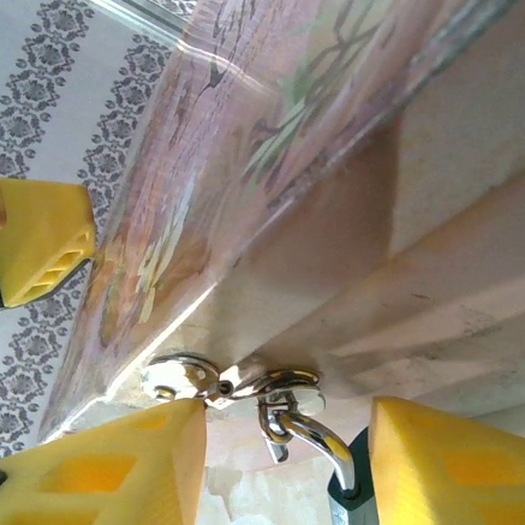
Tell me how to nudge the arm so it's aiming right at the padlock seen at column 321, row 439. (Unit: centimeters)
0.7 centimeters to the right, then 0.9 centimeters down.

